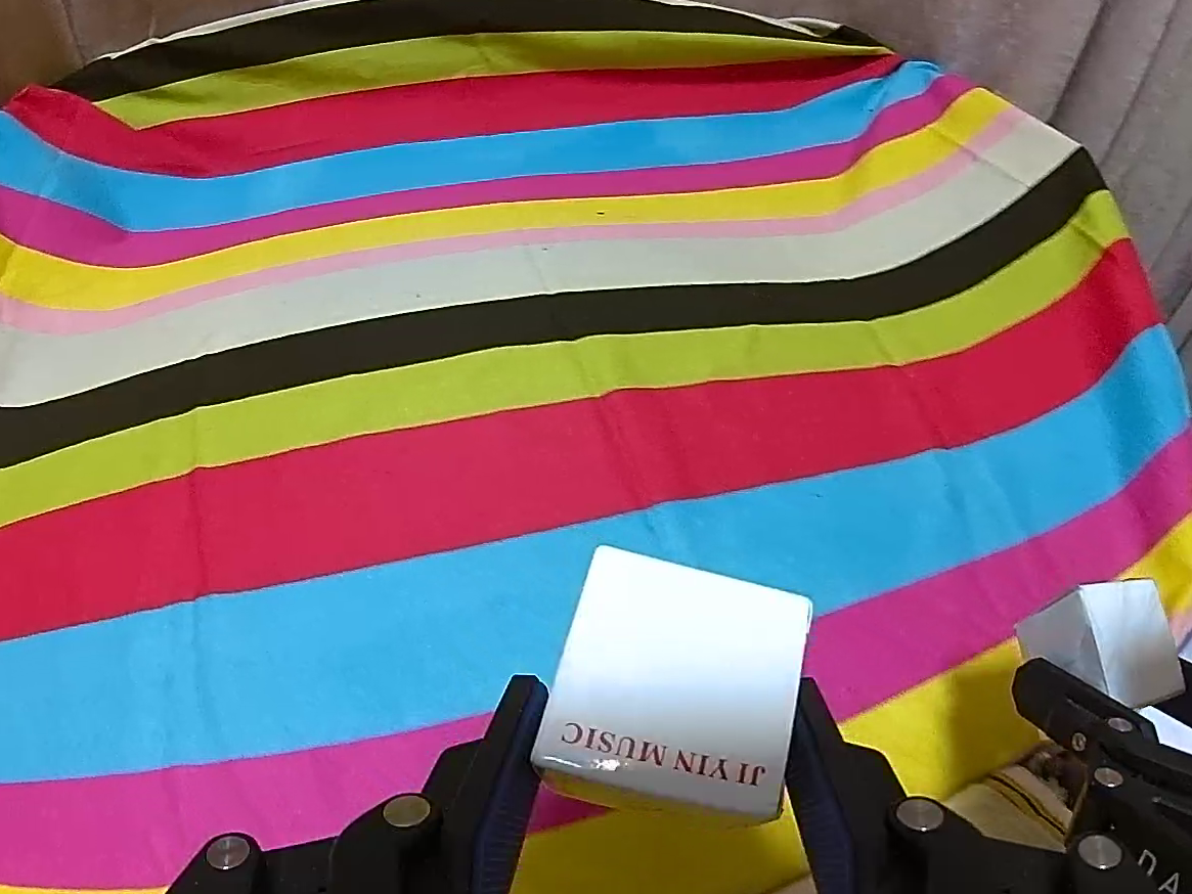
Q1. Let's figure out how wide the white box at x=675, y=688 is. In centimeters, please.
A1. About 4.0 centimeters.

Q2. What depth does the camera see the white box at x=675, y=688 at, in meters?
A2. About 0.099 meters.

